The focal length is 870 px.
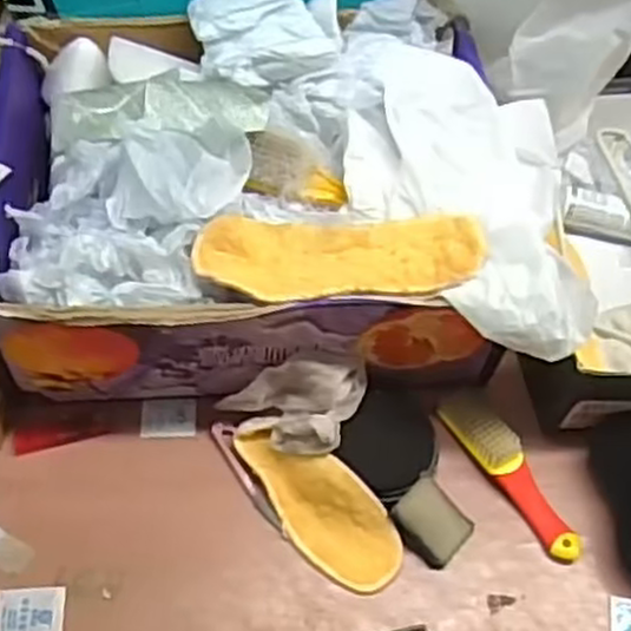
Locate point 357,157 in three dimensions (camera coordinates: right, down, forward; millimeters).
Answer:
(32, -121, 676)

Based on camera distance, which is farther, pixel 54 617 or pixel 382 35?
pixel 382 35

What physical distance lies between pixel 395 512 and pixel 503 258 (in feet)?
0.667

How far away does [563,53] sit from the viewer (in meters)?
0.741

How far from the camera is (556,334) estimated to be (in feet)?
1.993

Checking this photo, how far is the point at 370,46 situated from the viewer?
73.4cm

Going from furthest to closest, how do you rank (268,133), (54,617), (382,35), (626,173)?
(626,173)
(382,35)
(268,133)
(54,617)

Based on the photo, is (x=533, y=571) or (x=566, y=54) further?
(x=566, y=54)

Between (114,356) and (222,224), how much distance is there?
13.4 centimetres

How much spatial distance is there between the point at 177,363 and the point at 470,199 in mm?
251

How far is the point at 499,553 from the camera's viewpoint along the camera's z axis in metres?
0.662

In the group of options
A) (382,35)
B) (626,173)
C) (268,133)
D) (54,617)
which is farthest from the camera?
(626,173)

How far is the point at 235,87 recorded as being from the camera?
0.694 meters

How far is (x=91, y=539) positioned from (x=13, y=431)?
0.119m

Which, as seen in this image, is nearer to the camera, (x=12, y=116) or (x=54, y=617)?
(x=54, y=617)

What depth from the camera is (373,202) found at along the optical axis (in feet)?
2.177

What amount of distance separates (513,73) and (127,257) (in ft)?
1.213

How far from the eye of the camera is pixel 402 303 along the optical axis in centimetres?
62.6

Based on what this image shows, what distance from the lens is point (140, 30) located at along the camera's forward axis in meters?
0.779

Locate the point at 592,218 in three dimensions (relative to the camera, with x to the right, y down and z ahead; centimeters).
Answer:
(25.7, -8.9, 82.7)

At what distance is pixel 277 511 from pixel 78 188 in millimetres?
290

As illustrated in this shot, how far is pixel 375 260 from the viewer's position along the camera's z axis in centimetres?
63.0

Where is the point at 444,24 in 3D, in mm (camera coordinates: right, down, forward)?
(111, -252, 774)
